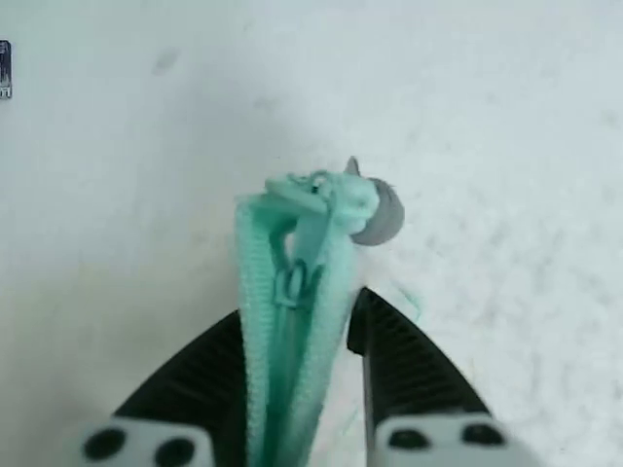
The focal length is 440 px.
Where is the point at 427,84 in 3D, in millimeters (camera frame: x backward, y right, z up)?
(-314, 77, 107)

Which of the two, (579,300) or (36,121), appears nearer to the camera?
(579,300)

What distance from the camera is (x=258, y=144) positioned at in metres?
0.330

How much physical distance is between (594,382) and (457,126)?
0.190m

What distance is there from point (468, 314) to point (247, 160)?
0.193 m

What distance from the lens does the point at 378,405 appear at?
3.51 inches

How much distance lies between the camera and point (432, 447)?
7.6cm

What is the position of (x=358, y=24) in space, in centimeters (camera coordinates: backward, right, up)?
(-32.5, 2.8, 15.4)

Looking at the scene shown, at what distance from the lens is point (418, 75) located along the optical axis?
1.035 ft

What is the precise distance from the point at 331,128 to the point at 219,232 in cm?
11.3

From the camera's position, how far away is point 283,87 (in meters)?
0.331

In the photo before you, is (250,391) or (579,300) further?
(579,300)

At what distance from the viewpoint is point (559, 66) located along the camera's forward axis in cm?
30.0

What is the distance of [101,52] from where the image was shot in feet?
1.170

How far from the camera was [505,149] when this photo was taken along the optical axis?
0.989 ft

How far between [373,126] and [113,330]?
247 mm

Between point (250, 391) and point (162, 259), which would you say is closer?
point (250, 391)

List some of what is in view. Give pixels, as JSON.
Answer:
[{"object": "zipper", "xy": [289, 250]}]
